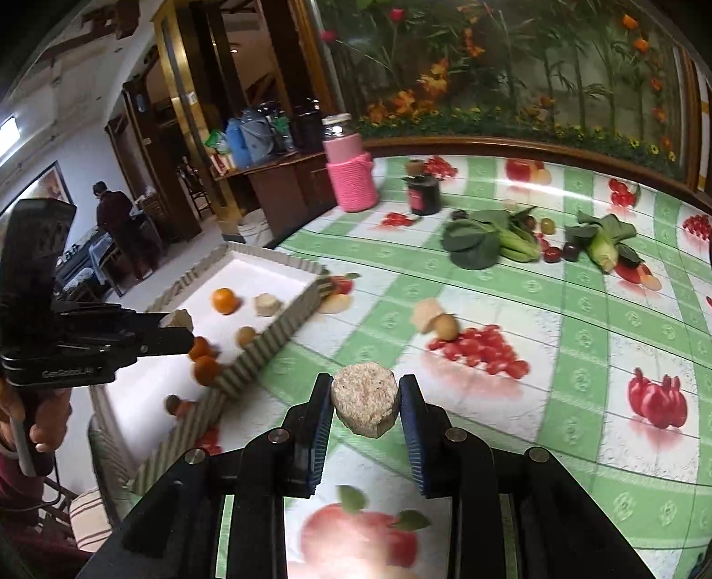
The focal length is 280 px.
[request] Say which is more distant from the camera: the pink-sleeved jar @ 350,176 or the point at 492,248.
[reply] The pink-sleeved jar @ 350,176.
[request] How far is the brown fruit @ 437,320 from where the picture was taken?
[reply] 24.0 centimeters from the camera.
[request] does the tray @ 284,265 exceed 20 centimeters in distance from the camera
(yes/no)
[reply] yes
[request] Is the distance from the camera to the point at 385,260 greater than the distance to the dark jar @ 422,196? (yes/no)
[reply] no
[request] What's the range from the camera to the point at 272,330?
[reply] 26.9 centimeters from the camera.
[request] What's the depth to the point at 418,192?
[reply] The camera is 43.0 centimeters from the point at 418,192.
